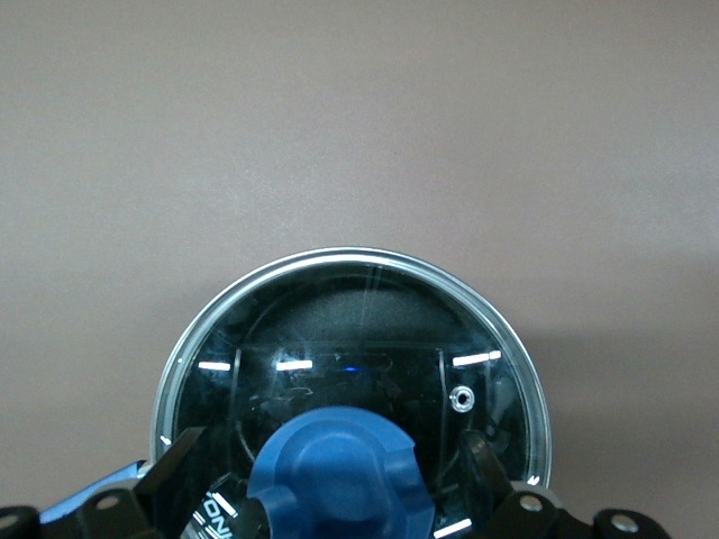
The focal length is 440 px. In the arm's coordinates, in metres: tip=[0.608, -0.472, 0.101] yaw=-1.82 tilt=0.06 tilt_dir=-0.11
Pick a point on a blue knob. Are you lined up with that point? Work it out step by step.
Blue knob: at (339, 469)
Going straight down, the gripper lands at: (335, 438)
Error right in the image ≈ 0.003 m
Error up in the image ≈ 0.001 m
Image right, in the arm's axes = (cos(yaw), sin(yaw)) = (cos(-1.82), sin(-1.82)) = (-0.247, -0.969)
Image up, in the arm's axes = (-sin(yaw), cos(yaw)) = (0.969, -0.247)
Move = error right * image right + error up * image up = 0.003 * (-0.247, -0.969) + 0.001 * (0.969, -0.247) = (0.000, -0.003) m
Goal = tip + move = (0.608, -0.472) + (0.000, -0.003) = (0.608, -0.475) m
Distance to move = sqrt(0.000^2 + (-0.003)^2) = 0.003 m
Lined up (within 0.02 m)? 0.003 < 0.02, so yes
